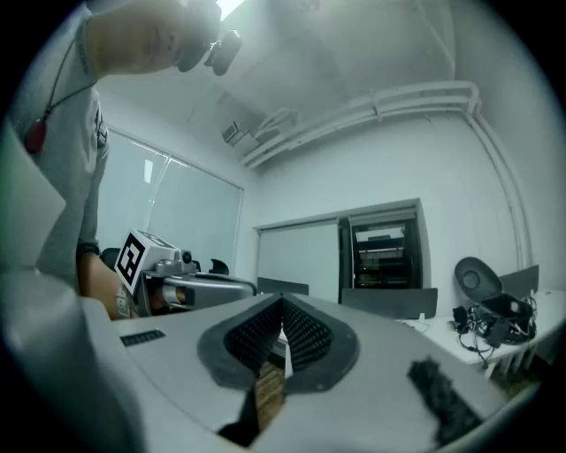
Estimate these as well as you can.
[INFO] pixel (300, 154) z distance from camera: 75.1 in
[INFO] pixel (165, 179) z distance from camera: 48.2 in
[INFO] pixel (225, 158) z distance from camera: 73.2 in
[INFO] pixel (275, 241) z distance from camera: 77.2 in
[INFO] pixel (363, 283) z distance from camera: 49.5 in
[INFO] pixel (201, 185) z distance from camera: 61.7 in
